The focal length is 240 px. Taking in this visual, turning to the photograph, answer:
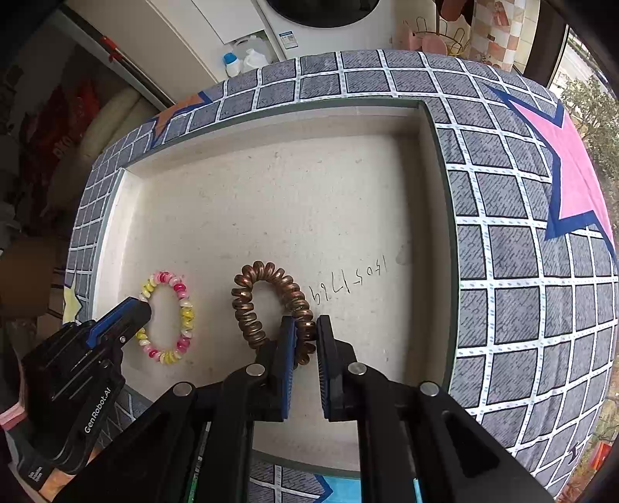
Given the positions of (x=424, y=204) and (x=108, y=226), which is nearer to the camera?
(x=424, y=204)

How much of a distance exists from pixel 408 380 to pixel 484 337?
5.3 cm

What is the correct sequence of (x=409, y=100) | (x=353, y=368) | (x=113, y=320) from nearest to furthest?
(x=353, y=368), (x=409, y=100), (x=113, y=320)

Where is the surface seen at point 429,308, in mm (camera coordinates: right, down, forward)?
(68, 24, 114)

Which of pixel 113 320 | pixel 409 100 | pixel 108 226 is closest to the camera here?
pixel 409 100

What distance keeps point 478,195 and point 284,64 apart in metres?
0.224

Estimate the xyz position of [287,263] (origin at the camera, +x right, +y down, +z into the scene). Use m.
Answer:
(-0.009, -0.001, 0.145)

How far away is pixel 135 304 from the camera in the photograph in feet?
0.498

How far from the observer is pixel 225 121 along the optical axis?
153 millimetres

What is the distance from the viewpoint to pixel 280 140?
0.540 ft

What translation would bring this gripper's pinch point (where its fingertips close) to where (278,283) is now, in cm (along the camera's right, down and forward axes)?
(-1.5, -2.6, 0.2)

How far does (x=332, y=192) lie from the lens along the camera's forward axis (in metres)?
0.146

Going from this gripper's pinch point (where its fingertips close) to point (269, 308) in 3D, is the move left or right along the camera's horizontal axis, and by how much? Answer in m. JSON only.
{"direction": "left", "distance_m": 0.022}

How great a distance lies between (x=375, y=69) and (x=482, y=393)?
10.68 inches

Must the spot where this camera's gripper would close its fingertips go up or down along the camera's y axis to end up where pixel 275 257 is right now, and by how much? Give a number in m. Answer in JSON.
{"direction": "up", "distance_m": 0.040}

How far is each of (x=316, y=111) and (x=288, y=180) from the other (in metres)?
0.052

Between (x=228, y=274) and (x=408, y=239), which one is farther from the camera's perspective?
(x=228, y=274)

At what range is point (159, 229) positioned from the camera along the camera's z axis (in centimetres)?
18.9

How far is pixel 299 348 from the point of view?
11.4 cm

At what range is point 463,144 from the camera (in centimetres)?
12.8

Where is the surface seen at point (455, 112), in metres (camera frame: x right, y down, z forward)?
(0.123, -0.122, 0.132)

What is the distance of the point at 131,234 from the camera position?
0.678 ft

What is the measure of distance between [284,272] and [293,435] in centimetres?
10.5

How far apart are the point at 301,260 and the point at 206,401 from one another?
9.7 centimetres

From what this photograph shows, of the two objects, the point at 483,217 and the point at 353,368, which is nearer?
the point at 353,368

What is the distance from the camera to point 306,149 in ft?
0.522

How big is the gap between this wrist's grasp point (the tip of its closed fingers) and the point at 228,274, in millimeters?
65
